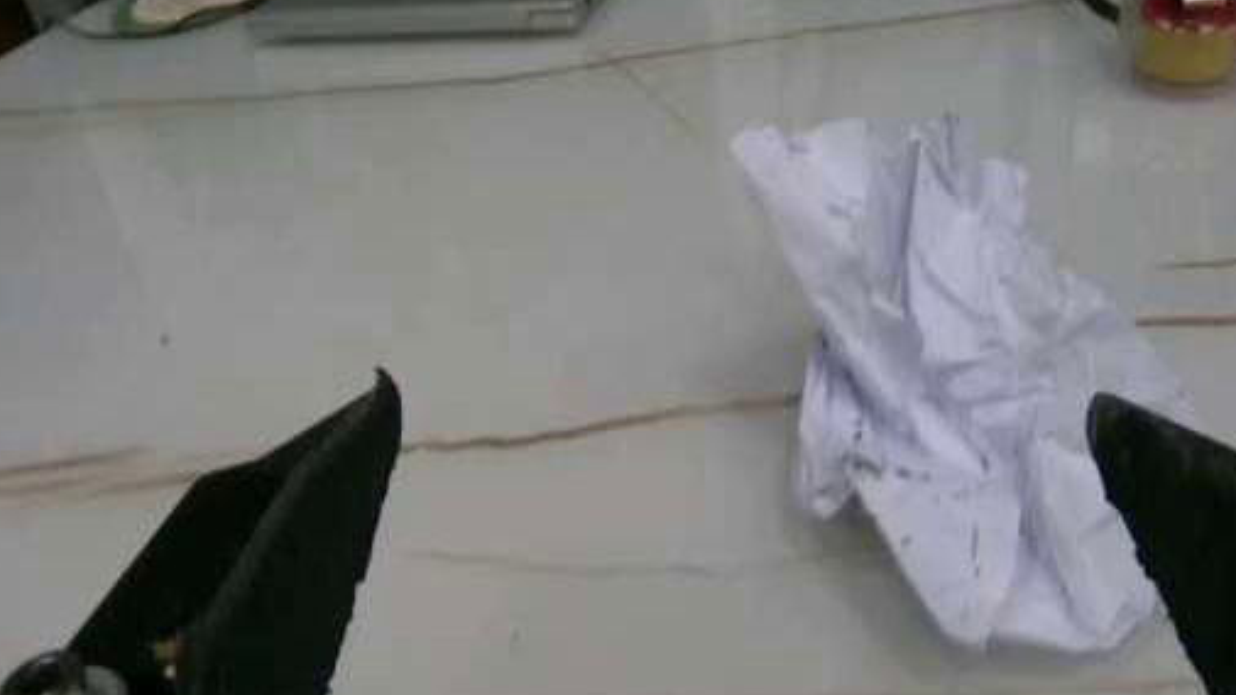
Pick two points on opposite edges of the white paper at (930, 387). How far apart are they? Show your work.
Physical span ≈ 12.9 cm
Endpoints: (802, 412), (1150, 347)
Span in pixels = sqrt((1150 - 802)^2 + (412 - 347)^2) = 354 px
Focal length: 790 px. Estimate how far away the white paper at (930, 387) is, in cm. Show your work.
Distance = focal length * physical span / span in pixels = 790 * 12.9 / 354 = 28.8 cm
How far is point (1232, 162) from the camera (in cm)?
36.7
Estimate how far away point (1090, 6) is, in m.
0.468
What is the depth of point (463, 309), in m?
0.386
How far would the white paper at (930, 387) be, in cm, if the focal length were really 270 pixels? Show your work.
Distance = focal length * physical span / span in pixels = 270 * 12.9 / 354 = 9.8 cm
